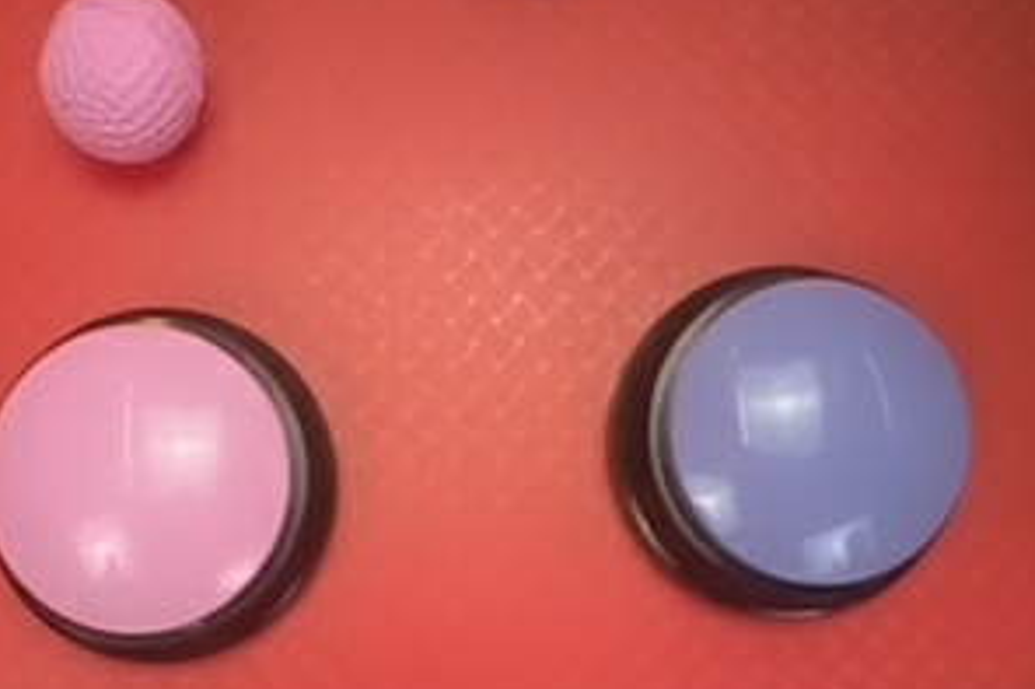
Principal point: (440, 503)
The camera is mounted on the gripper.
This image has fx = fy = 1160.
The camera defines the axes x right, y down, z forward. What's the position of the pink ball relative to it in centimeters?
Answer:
(-7.7, -10.3, 27.5)
